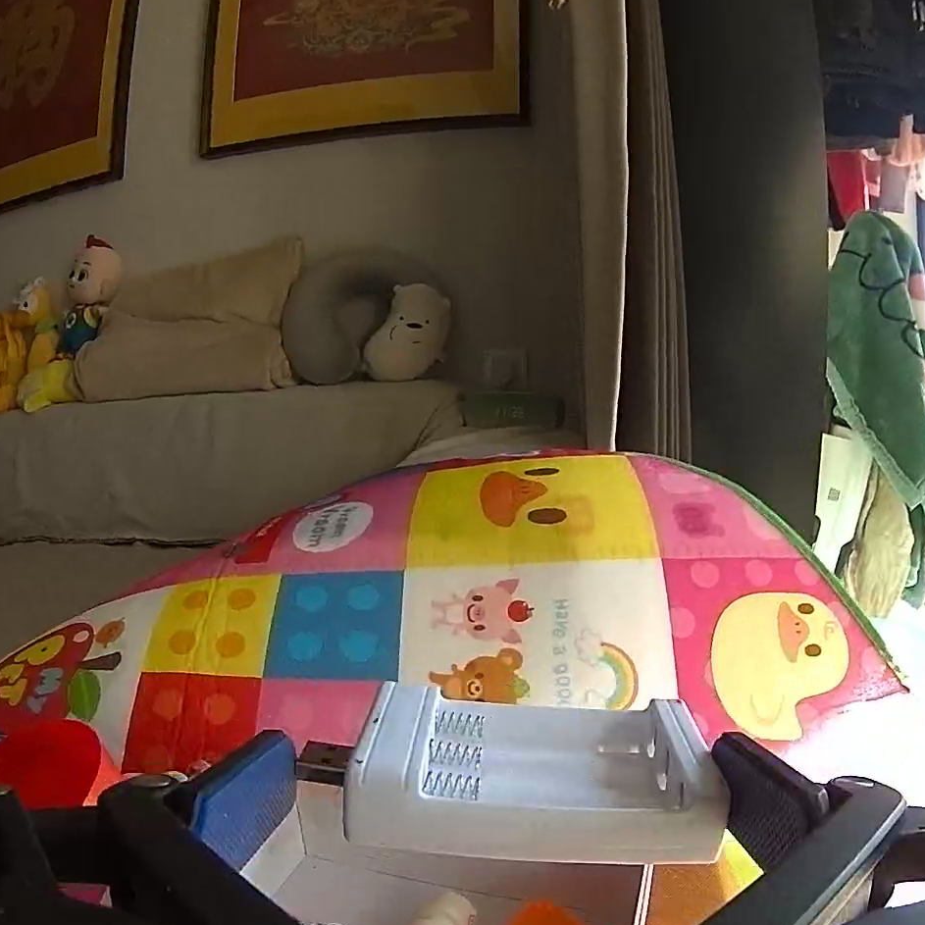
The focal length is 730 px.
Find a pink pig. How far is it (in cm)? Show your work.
Pixel: (488, 612)
Edge pixels: (433, 611), (533, 611)
Span in the image = 533 - 433 = 100 px
True span ≈ 7.5 cm
Distance = focal length × true span / span in the image = 730 × 7.5 / 100 = 54.8 cm
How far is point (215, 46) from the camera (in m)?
1.214
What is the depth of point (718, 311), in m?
0.972
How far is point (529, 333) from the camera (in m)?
1.354
